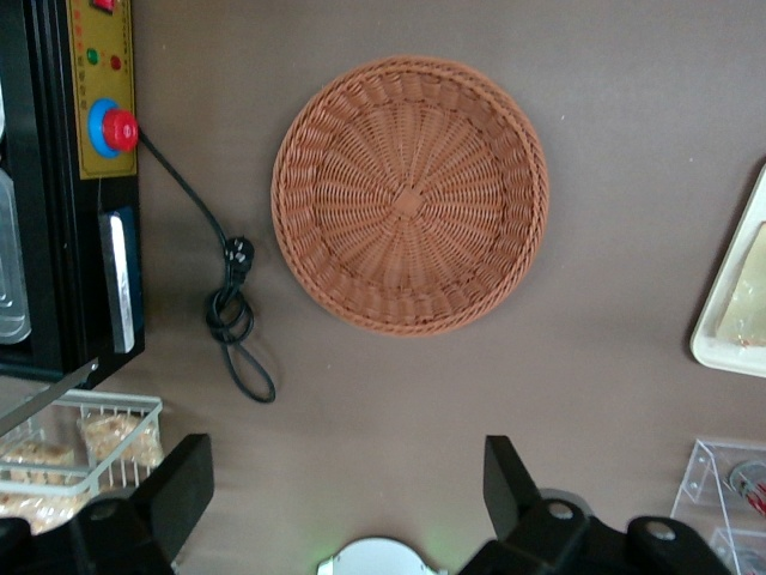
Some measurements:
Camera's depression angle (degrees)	73
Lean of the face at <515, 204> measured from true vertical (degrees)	28
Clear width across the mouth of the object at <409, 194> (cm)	27
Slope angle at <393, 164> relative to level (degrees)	2
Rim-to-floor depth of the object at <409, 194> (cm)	4
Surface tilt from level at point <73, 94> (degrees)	87
